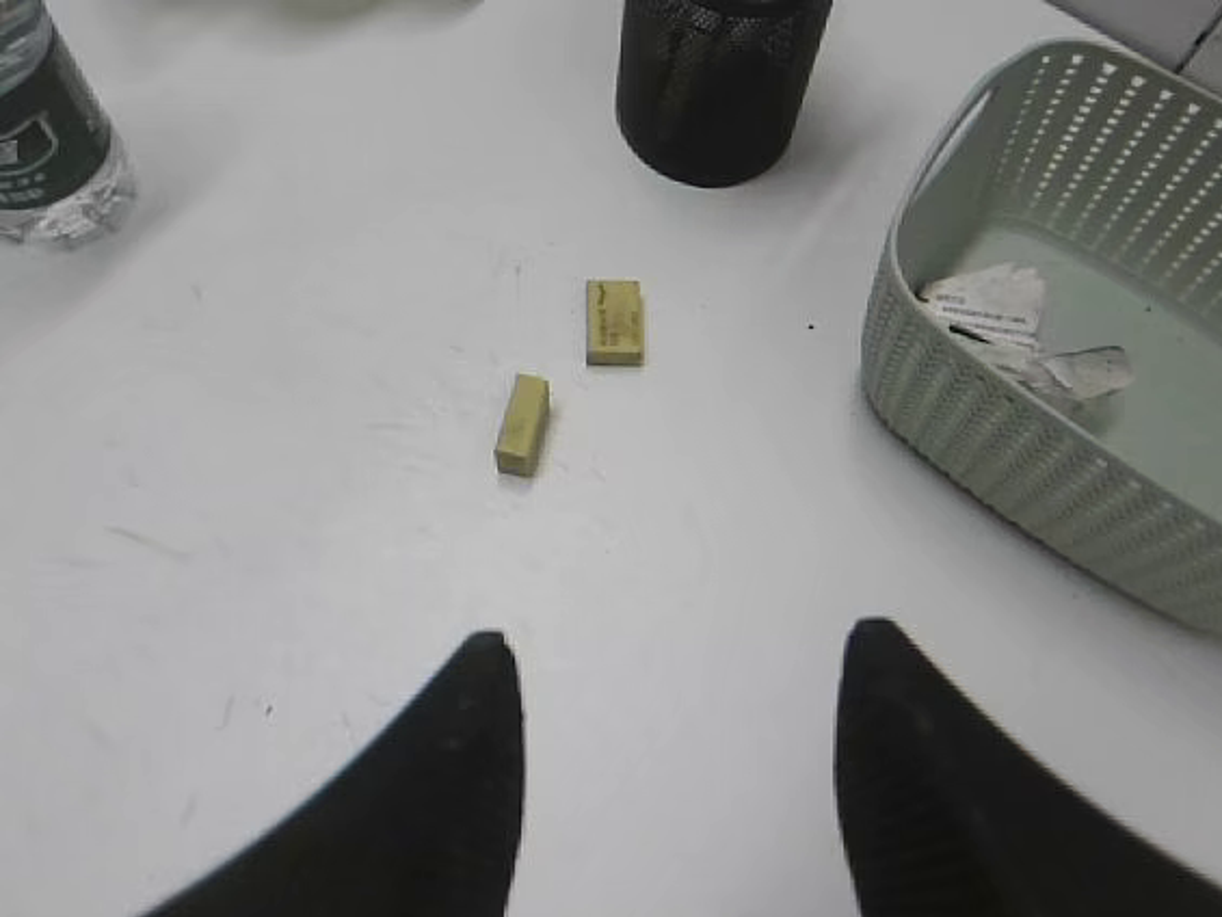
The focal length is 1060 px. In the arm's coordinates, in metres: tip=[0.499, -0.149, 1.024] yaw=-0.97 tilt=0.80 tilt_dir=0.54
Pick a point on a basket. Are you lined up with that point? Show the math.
Basket: at (1194, 243)
Spot straight below the gripper: (626, 824)
Offset right in the picture: about 0.224 m
Offset up in the picture: about 0.217 m
Picture right, in the arm's axes = (cos(yaw), sin(yaw)) = (cos(-0.97), sin(-0.97)) = (0.565, -0.825)
Picture up, in the arm's axes = (-sin(yaw), cos(yaw)) = (0.825, 0.565)
Move = offset right * picture right + offset up * picture up = 0.224 * (0.565, -0.825) + 0.217 * (0.825, 0.565) = (0.306, -0.062) m
New position = tip + move = (0.499, -0.149) + (0.306, -0.062) = (0.805, -0.211) m
Length of the move = sqrt(0.306^2 + (-0.062)^2) = 0.312 m
Lined up (within 0.02 m)? 0.312 >= 0.02, so no
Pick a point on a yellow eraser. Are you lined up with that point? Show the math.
Yellow eraser: at (526, 416)
Spot straight below the gripper: (626, 824)
Offset right in the picture: about -0.036 m
Offset up in the picture: about 0.136 m
Picture right, in the arm's axes = (cos(yaw), sin(yaw)) = (cos(-0.97), sin(-0.97)) = (0.565, -0.825)
Picture up, in the arm's axes = (-sin(yaw), cos(yaw)) = (0.825, 0.565)
Move = offset right * picture right + offset up * picture up = -0.036 * (0.565, -0.825) + 0.136 * (0.825, 0.565) = (0.092, 0.107) m
New position = tip + move = (0.499, -0.149) + (0.092, 0.107) = (0.591, -0.042) m
Length of the move = sqrt(0.092^2 + 0.107^2) = 0.141 m
Lined up (within 0.02 m)? 0.141 >= 0.02, so no
